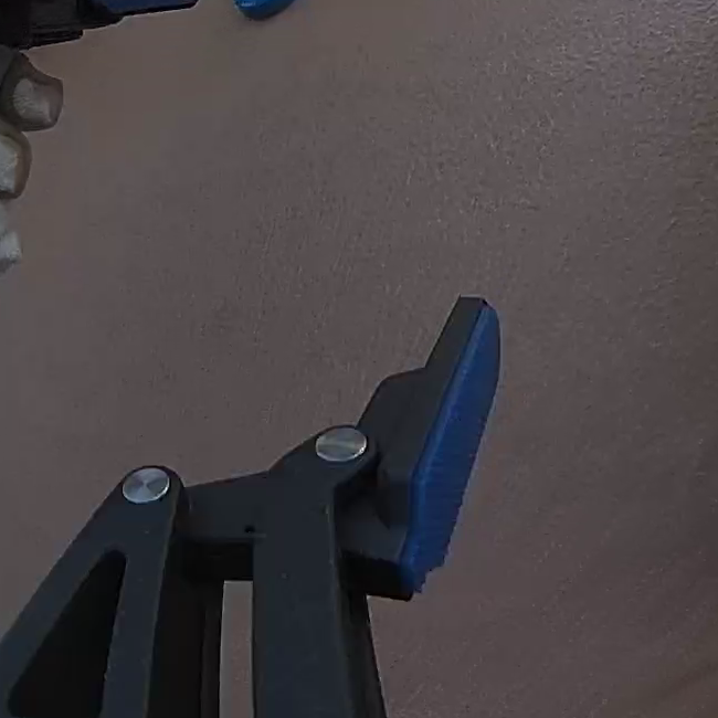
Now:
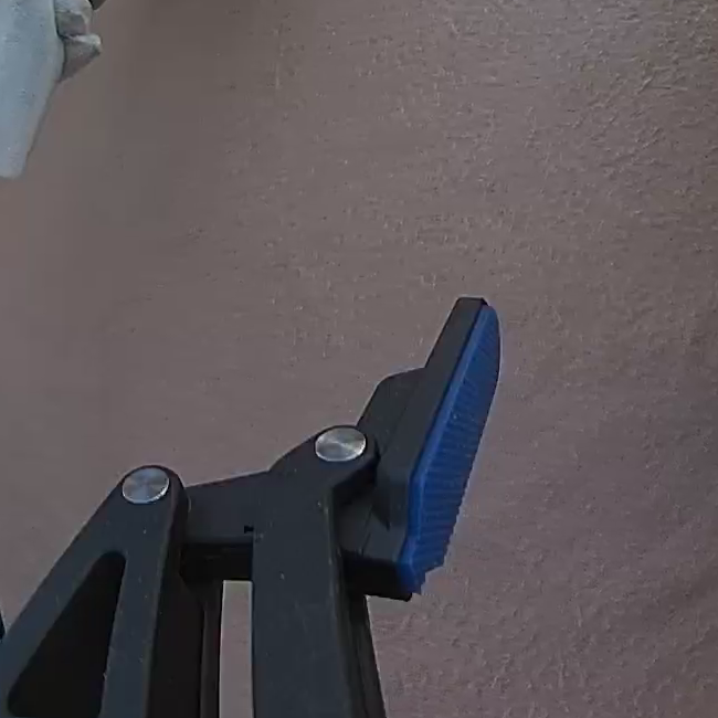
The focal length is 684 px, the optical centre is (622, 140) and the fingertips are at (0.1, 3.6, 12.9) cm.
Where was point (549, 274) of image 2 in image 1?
[572, 394]
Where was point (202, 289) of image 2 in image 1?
[233, 369]
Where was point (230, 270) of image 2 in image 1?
[262, 355]
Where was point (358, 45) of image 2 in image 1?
[397, 150]
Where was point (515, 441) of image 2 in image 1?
[527, 550]
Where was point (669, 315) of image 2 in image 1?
[680, 441]
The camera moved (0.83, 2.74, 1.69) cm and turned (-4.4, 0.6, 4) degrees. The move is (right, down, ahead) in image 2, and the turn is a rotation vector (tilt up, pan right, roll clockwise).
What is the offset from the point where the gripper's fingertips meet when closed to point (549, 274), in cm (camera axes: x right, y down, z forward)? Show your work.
Same point in image 1: (572, 394)
Lens distortion: too large to triangulate
Estimated depth: about 19.8 cm
Right of the camera = (x - centre x) * depth / focal length = (549 - 622) * 19.8 / 684 = -2.1 cm
Down from the camera = (y - centre y) * depth / focal length = (274 - 140) * 19.8 / 684 = 3.9 cm
Offset = (right, down, depth) - fingertips = (-2.1, 3.9, 19.8) - (0.1, 3.6, 12.9) = (-2.2, 0.3, 6.9) cm
Between the fingers? no
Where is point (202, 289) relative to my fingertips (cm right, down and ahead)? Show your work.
Same point in image 1: (233, 369)
Lens distortion: too large to triangulate
Estimated depth: about 22.9 cm
Right of the camera: about -16.7 cm
Down from the camera: about 5.9 cm
Offset = (right, down, depth) - fingertips = (-16.7, 5.9, 22.9) - (0.1, 3.6, 12.9) = (-16.8, 2.3, 10.0) cm
Between the fingers? no
